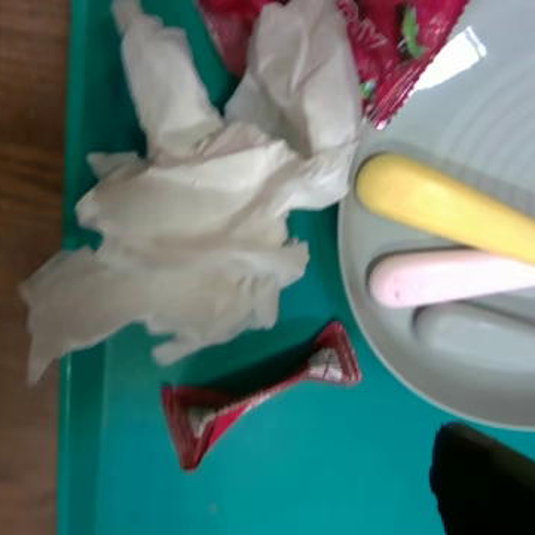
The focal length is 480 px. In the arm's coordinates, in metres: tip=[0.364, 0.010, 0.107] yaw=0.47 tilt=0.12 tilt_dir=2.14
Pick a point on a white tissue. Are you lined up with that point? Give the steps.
White tissue: at (192, 266)
Going straight down, the gripper lands at: (204, 309)
Error right in the image ≈ -0.004 m
Error up in the image ≈ 0.016 m
Image right, in the arm's axes = (cos(yaw), sin(yaw)) = (cos(0.47), sin(0.47)) = (0.892, 0.453)
Image up, in the arm's axes = (-sin(yaw), cos(yaw)) = (-0.453, 0.892)
Move = error right · image right + error up · image up = -0.004 · (0.892, 0.453) + 0.016 · (-0.453, 0.892) = (-0.011, 0.012) m
New position = tip + move = (0.364, 0.010) + (-0.011, 0.012) = (0.353, 0.022) m
Length of the move = √((-0.011)² + 0.012²) = 0.016 m
Lined up (within 0.02 m)? 0.016 < 0.02, so yes
